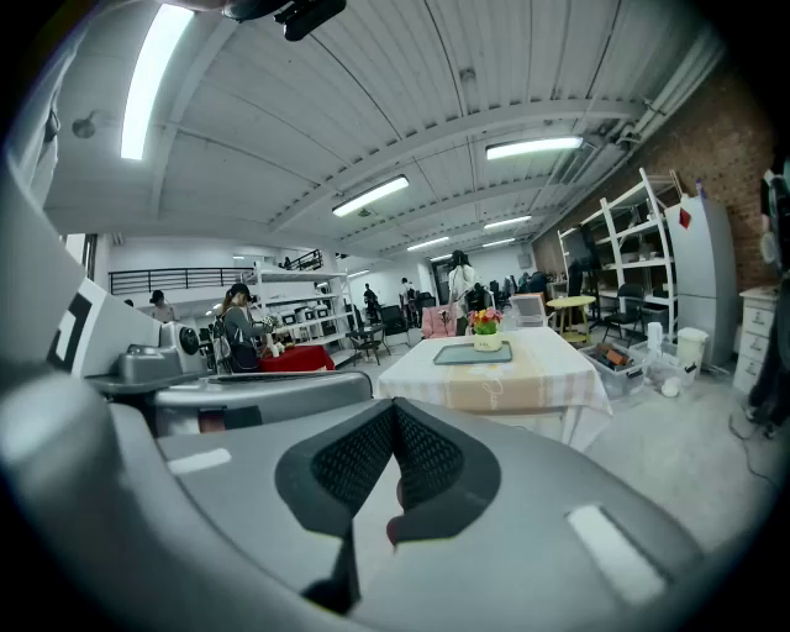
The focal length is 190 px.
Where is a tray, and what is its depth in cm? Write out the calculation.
Pixel: (457, 354)
Opposite edges: (435, 356), (511, 351)
Apparent size = √((511 − 435)² + (356 − 351)²) = 76 px
Real size ≈ 34.3 cm
Distance from the camera = focal length × real size ÷ apparent size = 190 × 34.3 ÷ 76 = 85.7 cm
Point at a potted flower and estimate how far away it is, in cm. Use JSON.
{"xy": [486, 321], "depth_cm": 80.1}
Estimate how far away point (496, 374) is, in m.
0.58
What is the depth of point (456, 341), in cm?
111.7
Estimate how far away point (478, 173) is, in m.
2.55
